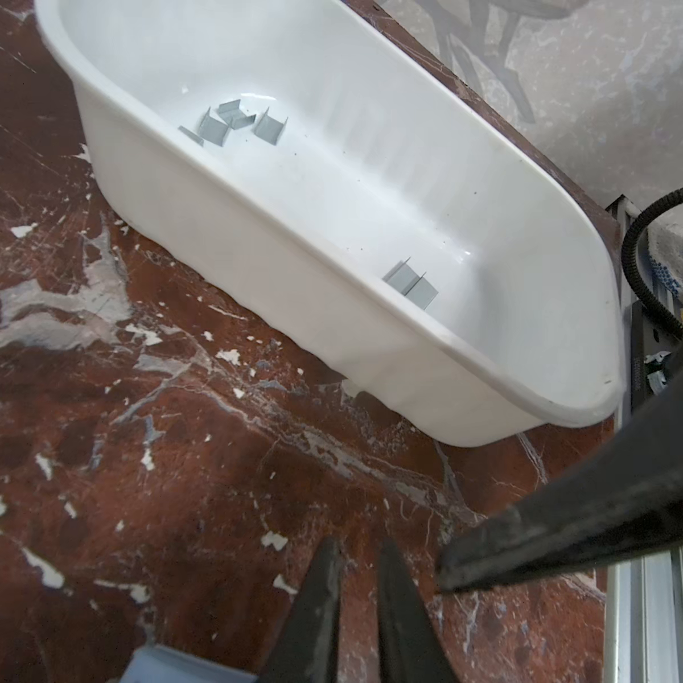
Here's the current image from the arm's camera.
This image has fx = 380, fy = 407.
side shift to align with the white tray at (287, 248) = 2.1 centimeters left
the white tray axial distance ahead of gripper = 5.7 centimeters
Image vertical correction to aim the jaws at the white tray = up
